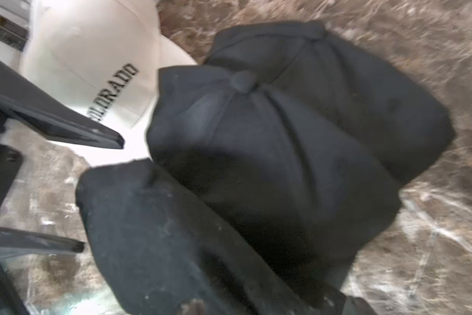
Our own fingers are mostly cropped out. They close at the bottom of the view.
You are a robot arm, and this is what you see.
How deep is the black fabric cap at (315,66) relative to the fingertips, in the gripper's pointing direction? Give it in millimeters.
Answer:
115 mm
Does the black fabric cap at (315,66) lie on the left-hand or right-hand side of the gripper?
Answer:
right
